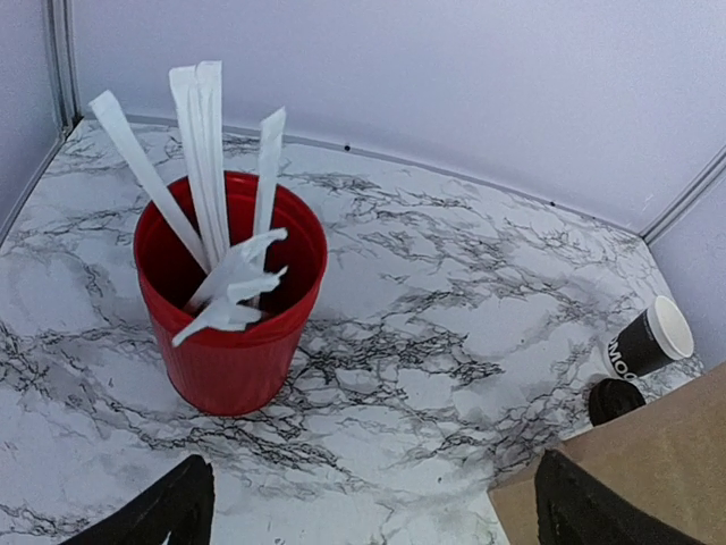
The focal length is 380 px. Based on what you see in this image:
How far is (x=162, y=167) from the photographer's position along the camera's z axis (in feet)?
1.306

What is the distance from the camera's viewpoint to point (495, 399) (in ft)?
1.195

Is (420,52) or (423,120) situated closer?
(420,52)

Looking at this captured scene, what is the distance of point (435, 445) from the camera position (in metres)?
0.315

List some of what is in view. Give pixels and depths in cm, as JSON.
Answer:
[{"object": "red cup", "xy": [233, 369], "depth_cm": 20.2}]

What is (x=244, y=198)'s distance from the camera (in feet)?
0.747

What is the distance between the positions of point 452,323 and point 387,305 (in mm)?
75

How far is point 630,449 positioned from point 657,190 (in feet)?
2.405

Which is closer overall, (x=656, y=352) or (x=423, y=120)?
(x=656, y=352)

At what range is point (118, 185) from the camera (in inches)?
14.27

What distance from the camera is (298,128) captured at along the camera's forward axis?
1.723 ft

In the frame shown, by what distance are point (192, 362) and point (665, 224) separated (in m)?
0.983

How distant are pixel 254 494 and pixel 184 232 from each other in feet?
0.636

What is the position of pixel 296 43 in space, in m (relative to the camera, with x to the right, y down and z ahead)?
(-0.093, -0.299, 0.418)

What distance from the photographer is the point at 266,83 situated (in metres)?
0.459

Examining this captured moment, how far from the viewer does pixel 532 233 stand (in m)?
0.564

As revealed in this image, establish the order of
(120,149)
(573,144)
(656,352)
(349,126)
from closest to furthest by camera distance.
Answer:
(120,149) < (656,352) < (349,126) < (573,144)

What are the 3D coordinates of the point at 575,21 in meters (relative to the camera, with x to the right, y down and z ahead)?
(0.284, -0.357, 0.394)
